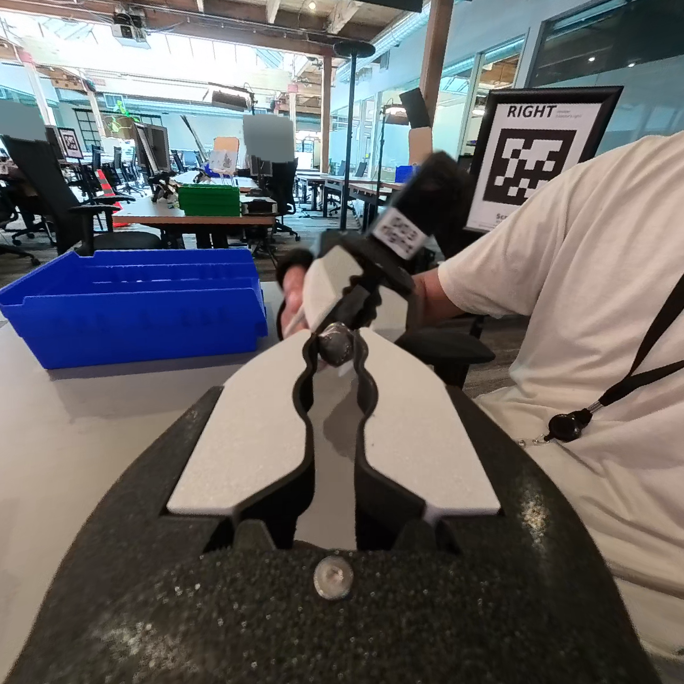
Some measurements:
> how far apart the white shirt at 596,305 and the pale table at 21,428
~63.6 cm
> the depth at the blue bin at 131,305?
~38.3 cm
> The bolt at 334,348 and the spot at 85,361: which of them is farther from the lens?
the spot at 85,361
> i need the depth for the white shirt at 596,305
~37.6 cm
